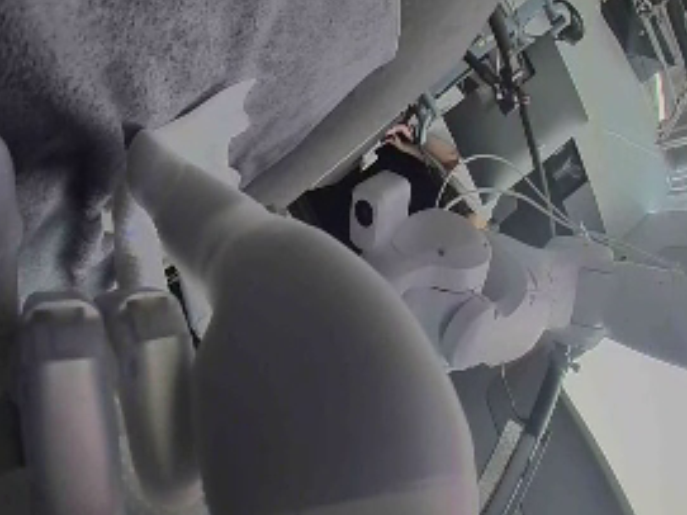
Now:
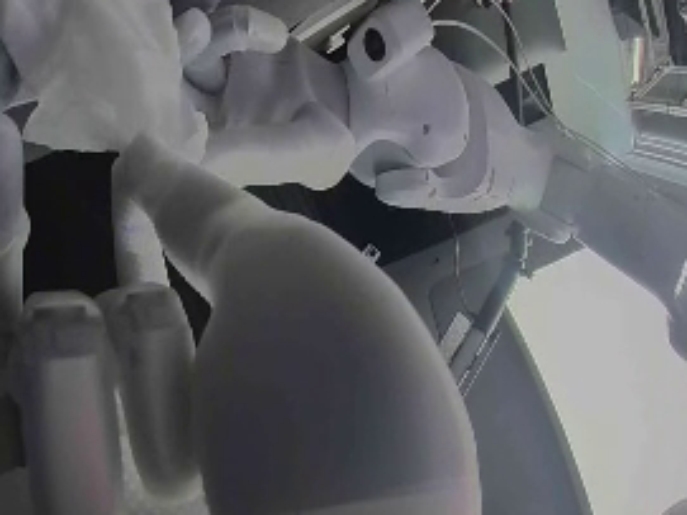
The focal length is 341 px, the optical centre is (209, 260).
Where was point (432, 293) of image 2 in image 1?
[487, 394]
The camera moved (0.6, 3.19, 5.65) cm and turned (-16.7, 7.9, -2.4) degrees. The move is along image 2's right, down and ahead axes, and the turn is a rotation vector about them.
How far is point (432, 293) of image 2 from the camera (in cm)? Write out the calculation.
Same point in image 1: (487, 394)
Lens distortion: too large to triangulate
Estimated depth ~ 213.7 cm
